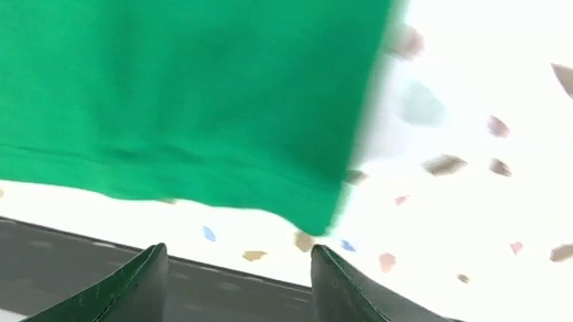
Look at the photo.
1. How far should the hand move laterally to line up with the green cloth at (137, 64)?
Roughly 0.039 m left.
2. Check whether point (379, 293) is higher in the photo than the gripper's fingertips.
No.
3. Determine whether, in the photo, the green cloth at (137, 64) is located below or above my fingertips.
The green cloth at (137, 64) appears above the fingertips in the photo.
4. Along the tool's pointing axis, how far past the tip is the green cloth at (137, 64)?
Around 0.065 m to go.
